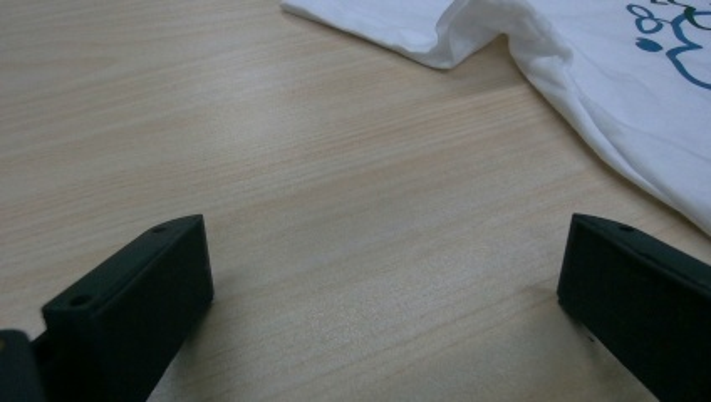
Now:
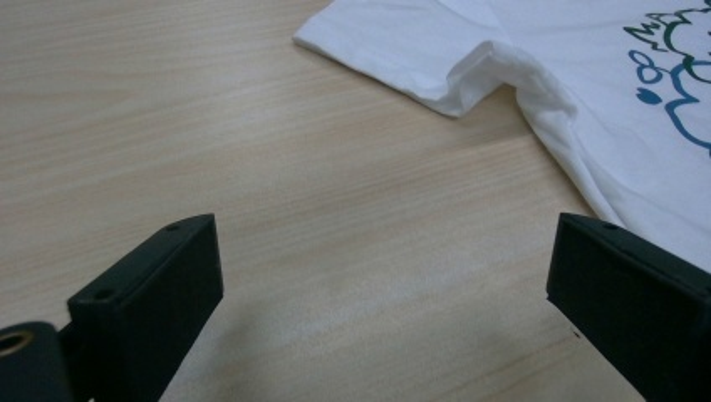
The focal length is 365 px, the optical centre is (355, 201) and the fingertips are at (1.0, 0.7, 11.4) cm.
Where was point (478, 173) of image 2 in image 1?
[471, 120]
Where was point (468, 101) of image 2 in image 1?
[459, 51]
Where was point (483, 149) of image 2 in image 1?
[476, 98]
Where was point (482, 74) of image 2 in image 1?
[471, 21]
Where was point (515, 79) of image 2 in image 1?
[506, 24]
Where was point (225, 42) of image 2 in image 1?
[213, 12]
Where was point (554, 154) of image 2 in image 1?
[550, 99]
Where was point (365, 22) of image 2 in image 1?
out of view
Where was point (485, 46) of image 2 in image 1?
out of view
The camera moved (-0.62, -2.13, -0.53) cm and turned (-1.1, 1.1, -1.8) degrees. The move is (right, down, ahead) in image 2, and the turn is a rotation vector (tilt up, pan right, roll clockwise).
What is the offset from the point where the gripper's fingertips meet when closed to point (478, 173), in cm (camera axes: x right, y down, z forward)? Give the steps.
In image 1: (471, 120)
Lens distortion: small
With the camera's turn undone = (471, 120) rotated by (1.1, -1.1, 1.8) degrees = (466, 117)
Parallax in y = 117 − 173 = -56 px
Pixels from centre = 117 − 201 = -84 px
Depth = (focal length × move down − pixels from centre × move ahead) / parallax = (365 × (-2.13) − (-84) × (-0.53)) / (-56) = (-777.45 − 44.52) / (-56) = -821.97 / (-56) = 14.7 cm
Right of the camera = (x − centre x) × depth / focal length = (478 − 355) × 14.7 / 365 = 5.0 cm
Down from the camera = (y − centre y) × depth / focal length = (173 − 201) × 14.7 / 365 = -1.1 cm
Offset = (right, down, depth) − fingertips = (5.0, -1.1, 14.7) − (1.0, 0.7, 11.4) = (4.0, -1.8, 3.3) cm
Between the fingers? no
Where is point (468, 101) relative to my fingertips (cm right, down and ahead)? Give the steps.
In image 1: (459, 51)
Lens distortion: small
With the camera's turn undone = (459, 51) rotated by (1.1, -1.1, 1.8) degrees = (457, 47)
Parallax in y = 47 − 101 = -54 px
Pixels from centre = 47 − 201 = -154 px
Depth = (focal length × move down − pixels from centre × move ahead) / parallax = (365 × (-2.13) − (-154) × (-0.53)) / (-54) = (-777.45 − 81.62) / (-54) = -859.07 / (-54) = 15.9 cm
Right of the camera = (x − centre x) × depth / focal length = (468 − 355) × 15.9 / 365 = 4.9 cm
Down from the camera = (y − centre y) × depth / focal length = (101 − 201) × 15.9 / 365 = -4.4 cm
Offset = (right, down, depth) − fingertips = (4.9, -4.4, 15.9) − (1.0, 0.7, 11.4) = (3.9, -5.1, 4.5) cm
Between the fingers? no
